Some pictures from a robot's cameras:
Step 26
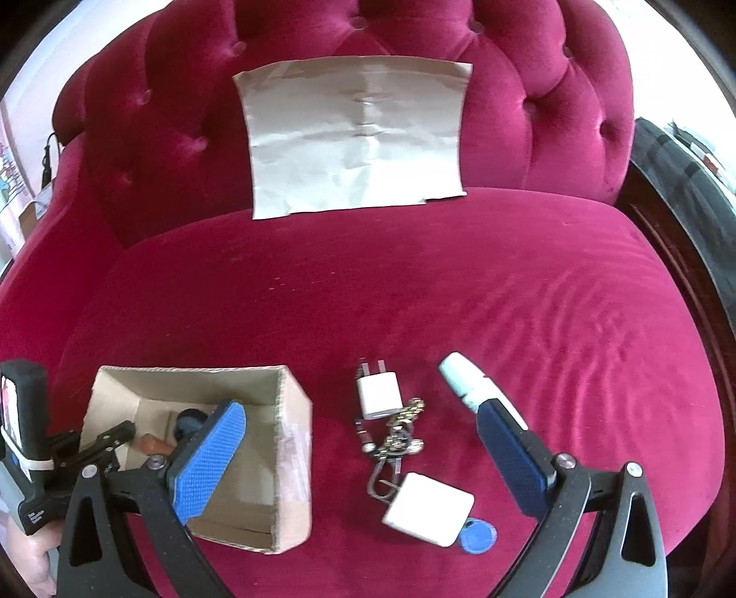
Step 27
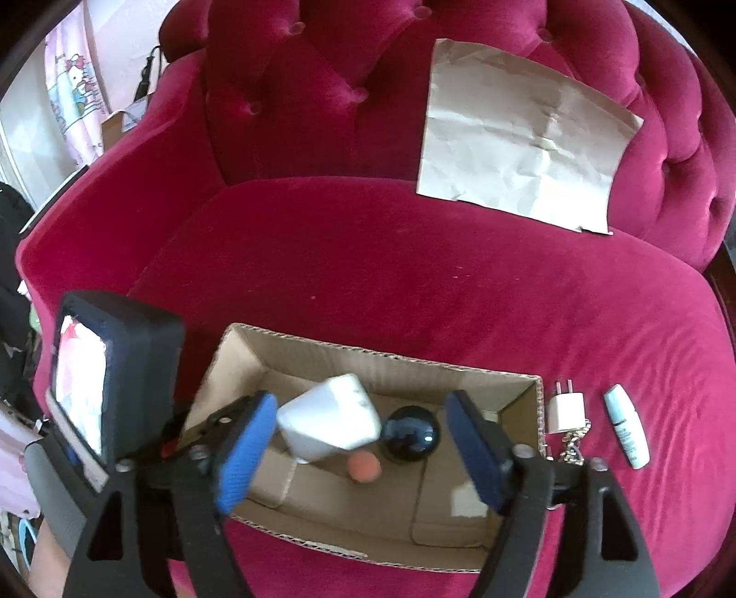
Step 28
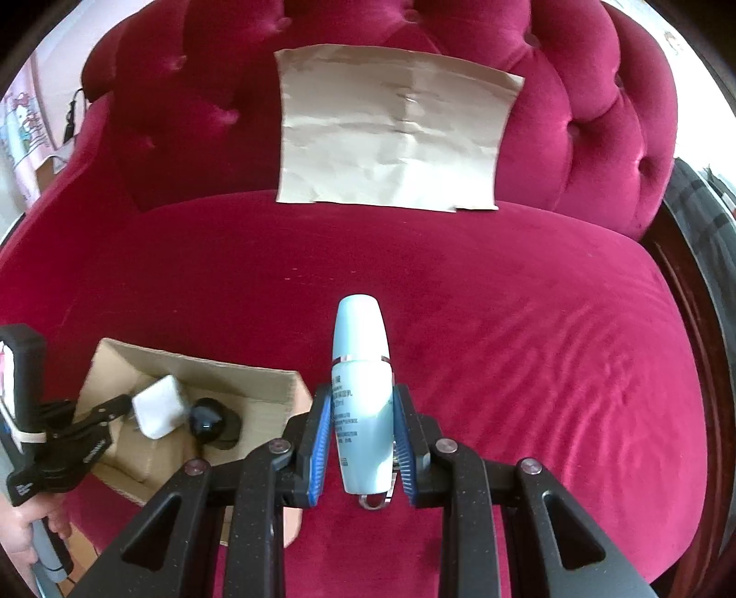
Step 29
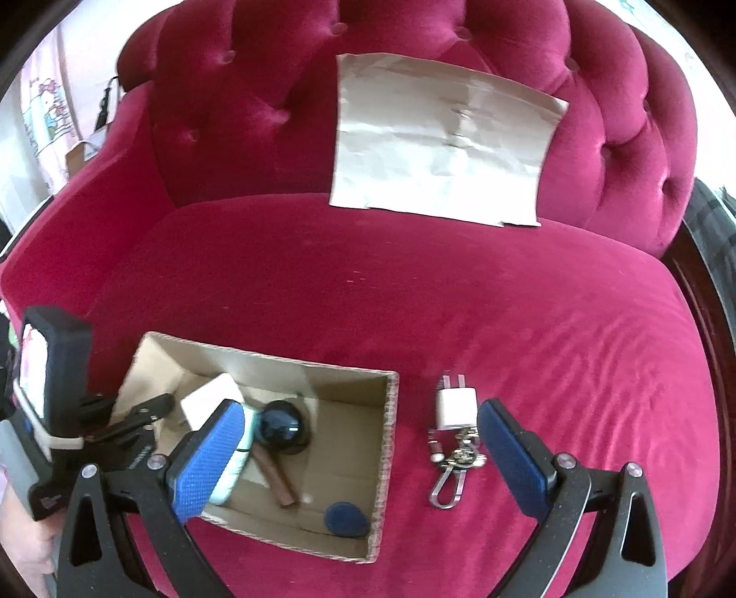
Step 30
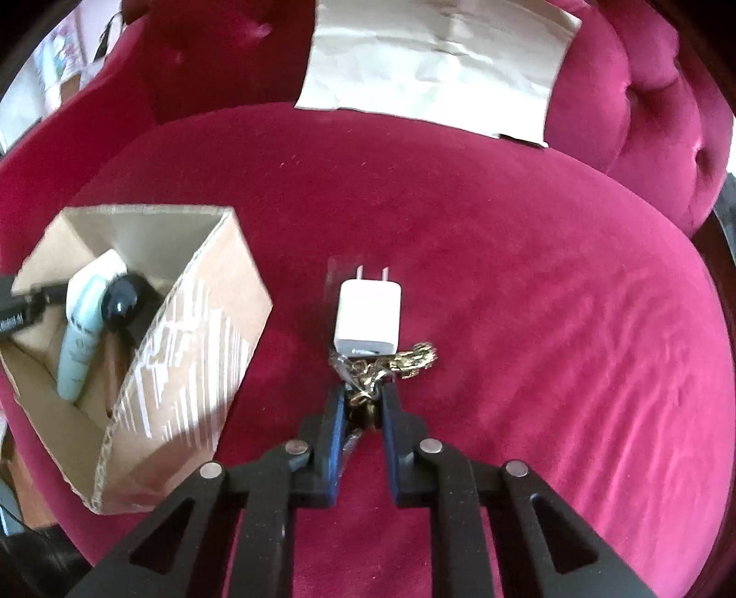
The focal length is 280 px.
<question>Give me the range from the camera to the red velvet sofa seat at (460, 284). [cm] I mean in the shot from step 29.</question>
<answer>It's about 28.5 centimeters away.</answer>
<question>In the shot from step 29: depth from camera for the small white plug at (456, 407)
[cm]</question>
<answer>Approximately 19.2 centimeters.</answer>
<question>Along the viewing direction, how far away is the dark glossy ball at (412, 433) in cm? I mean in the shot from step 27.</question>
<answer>Close to 15.7 centimeters.</answer>
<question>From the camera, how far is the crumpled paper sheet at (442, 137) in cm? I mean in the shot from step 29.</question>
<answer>Around 30.6 centimeters.</answer>
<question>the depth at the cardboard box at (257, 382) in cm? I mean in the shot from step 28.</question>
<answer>Its depth is about 18.1 centimeters.</answer>
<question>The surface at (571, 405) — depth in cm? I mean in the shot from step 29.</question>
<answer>20.1 centimeters, roughly.</answer>
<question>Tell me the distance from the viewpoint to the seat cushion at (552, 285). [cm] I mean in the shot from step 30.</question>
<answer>14.8 centimeters from the camera.</answer>
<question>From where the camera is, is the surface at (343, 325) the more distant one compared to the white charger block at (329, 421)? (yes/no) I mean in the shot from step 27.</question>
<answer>yes</answer>
